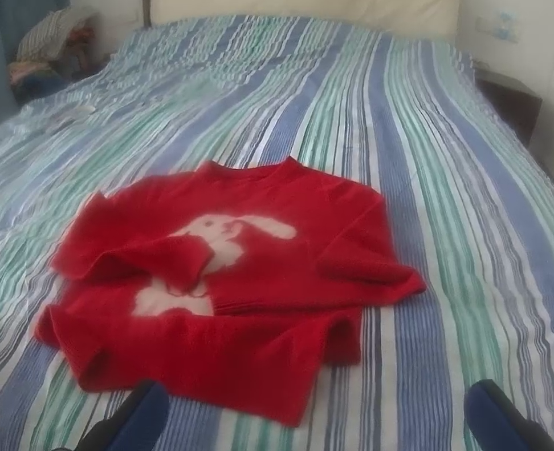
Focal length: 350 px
| the point at (170, 28) or the point at (297, 318) farther away | point at (170, 28) |
| nearer item, the point at (397, 148) vs the point at (407, 418) | point at (407, 418) |
| sensor-to-point at (24, 361) distance (millimetres) | 299 |
